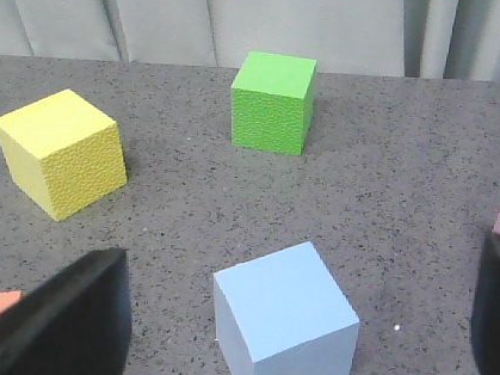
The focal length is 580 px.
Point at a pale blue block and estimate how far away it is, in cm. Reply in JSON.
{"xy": [285, 320], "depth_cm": 29.9}
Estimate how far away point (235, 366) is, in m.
0.324
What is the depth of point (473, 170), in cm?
49.7
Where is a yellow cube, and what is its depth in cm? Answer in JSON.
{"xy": [60, 145], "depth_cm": 39.8}
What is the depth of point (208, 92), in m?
0.564
